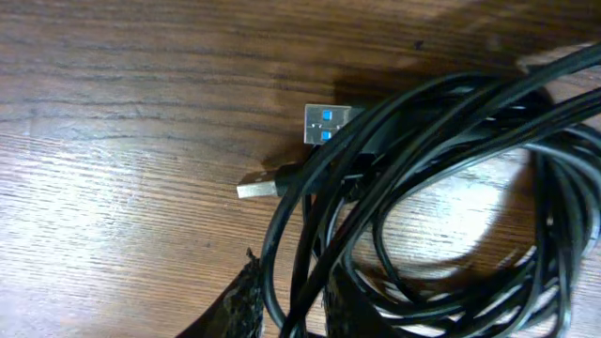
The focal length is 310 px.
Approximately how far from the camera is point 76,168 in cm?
11.5

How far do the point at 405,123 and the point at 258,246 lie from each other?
7.6cm

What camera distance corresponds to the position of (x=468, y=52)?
0.09 meters

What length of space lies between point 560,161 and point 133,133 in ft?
0.46

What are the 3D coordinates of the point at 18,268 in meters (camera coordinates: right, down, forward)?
(-0.130, 0.046, 0.138)

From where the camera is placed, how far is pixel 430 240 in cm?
12.2

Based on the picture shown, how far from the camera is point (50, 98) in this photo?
0.10 metres

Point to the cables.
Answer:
[451, 189]

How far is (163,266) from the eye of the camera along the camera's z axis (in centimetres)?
13.4

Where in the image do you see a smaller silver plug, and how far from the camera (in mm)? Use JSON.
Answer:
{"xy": [255, 189], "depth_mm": 108}

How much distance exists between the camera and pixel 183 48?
9.6 centimetres

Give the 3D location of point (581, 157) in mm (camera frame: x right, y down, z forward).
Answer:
(79, -3, 85)

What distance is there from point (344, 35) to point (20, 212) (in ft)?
0.48

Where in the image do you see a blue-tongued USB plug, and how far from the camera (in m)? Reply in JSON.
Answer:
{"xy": [324, 124], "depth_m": 0.097}

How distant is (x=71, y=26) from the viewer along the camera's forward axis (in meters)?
0.09

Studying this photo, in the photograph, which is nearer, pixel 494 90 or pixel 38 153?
pixel 494 90

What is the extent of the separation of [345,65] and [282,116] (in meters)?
0.03

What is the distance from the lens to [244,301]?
68 millimetres

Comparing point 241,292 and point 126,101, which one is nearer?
point 241,292

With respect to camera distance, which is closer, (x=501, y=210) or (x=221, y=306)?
(x=221, y=306)
